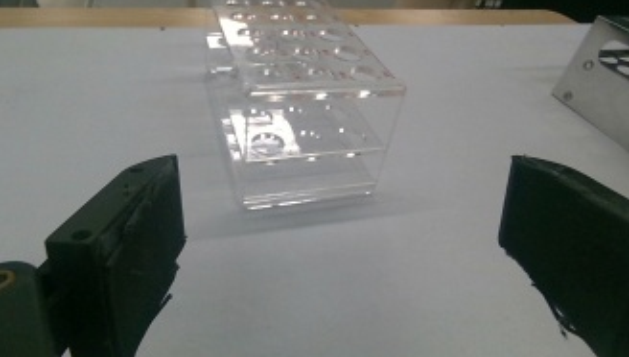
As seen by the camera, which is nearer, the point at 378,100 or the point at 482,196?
the point at 378,100

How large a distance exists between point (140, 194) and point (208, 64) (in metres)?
0.28

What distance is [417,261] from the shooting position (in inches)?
8.56

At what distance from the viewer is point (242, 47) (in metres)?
0.22

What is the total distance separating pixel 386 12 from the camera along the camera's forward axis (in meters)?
0.55

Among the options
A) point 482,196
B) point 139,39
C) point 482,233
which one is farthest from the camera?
point 139,39

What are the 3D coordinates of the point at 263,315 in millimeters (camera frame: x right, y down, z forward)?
(-22, 60, 182)

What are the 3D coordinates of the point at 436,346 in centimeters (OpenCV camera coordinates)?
(5.3, 7.3, 18.4)

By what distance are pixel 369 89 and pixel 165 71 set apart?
7.58 inches

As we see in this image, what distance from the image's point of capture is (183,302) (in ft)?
0.59

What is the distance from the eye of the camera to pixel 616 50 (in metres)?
0.35

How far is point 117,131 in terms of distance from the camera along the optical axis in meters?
0.26

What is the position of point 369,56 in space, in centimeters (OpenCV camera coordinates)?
(3.0, -6.7, 22.9)

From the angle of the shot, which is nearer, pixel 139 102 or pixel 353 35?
pixel 353 35

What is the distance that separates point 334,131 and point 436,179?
0.296ft

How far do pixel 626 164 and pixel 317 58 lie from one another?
0.853ft

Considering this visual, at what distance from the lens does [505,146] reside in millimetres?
312

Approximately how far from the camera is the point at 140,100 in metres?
0.29

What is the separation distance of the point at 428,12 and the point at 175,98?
0.42m

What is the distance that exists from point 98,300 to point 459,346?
0.17 m

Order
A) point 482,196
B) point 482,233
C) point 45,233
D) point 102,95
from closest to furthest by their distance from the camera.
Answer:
point 45,233, point 482,233, point 482,196, point 102,95

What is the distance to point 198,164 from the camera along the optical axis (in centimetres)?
24.8

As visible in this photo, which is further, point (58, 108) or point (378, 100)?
point (58, 108)
